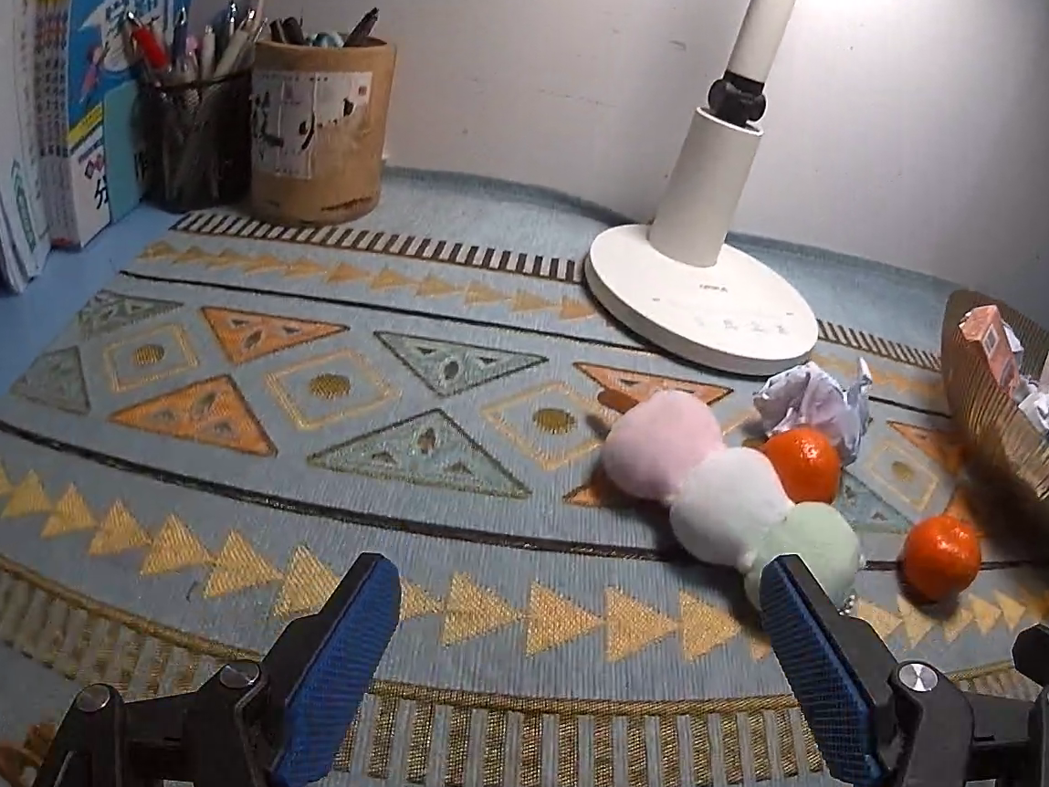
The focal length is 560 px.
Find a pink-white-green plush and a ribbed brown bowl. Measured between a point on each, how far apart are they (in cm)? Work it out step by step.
Pink-white-green plush: at (659, 442), depth ≈ 20.8 cm
Ribbed brown bowl: at (1009, 450), depth ≈ 22.6 cm
Offset in the image plane ≈ 19.4 cm
Depth offset = 22.6 − 20.8 = 1.8 cm
Distance = √(offset in the image plane² + depth offset²) = √(19.4² + 1.8²) = 19.5 cm
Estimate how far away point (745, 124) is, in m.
0.306
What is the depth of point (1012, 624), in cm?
20.6
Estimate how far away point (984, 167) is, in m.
0.367
